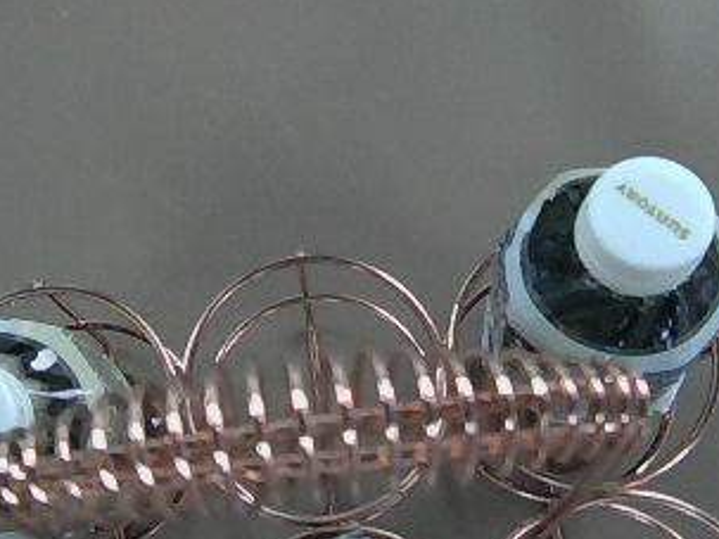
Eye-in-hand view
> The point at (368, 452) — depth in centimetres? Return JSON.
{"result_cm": 15.9}
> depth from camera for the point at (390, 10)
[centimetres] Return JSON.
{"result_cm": 51.2}
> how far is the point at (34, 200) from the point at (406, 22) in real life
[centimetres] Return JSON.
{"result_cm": 18.9}
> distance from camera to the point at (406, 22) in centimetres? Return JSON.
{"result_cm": 51.1}
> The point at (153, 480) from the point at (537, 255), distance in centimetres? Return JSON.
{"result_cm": 16.4}
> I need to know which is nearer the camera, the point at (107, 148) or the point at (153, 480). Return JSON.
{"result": "point at (153, 480)"}
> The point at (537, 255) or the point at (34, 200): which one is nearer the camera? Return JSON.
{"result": "point at (537, 255)"}
